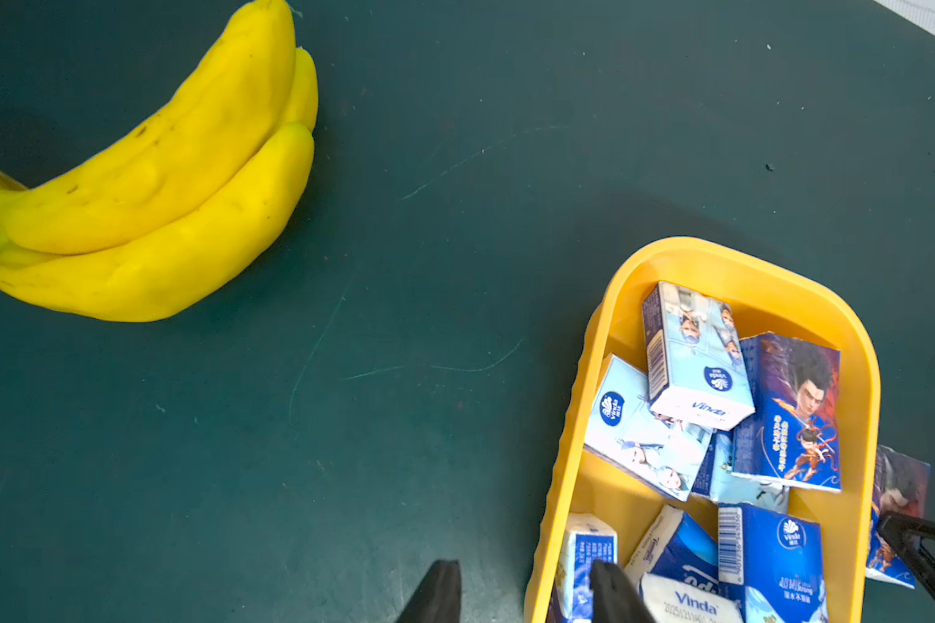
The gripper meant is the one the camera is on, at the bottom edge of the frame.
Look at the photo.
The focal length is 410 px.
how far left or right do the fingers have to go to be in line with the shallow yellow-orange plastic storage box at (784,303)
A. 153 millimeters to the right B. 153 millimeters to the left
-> A
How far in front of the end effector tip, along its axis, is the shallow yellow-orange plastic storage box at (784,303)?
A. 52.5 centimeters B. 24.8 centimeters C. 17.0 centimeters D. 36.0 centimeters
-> C
